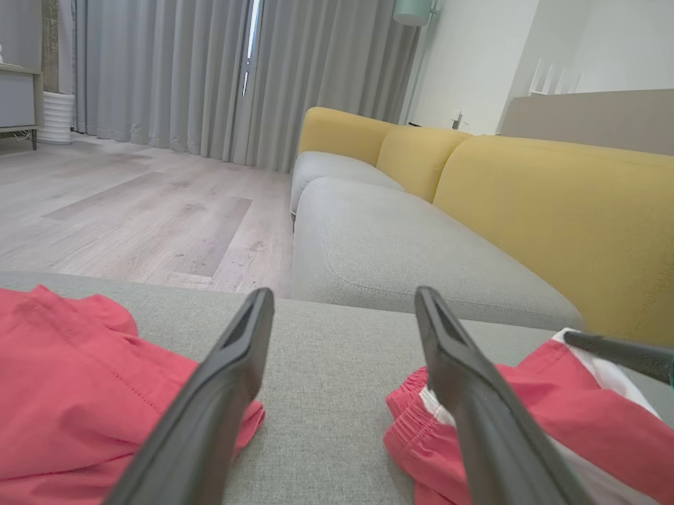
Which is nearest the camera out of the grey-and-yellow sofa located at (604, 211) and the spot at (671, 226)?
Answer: the spot at (671, 226)
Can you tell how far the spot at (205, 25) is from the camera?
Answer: ~307cm
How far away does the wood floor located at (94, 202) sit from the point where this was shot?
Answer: ~164cm
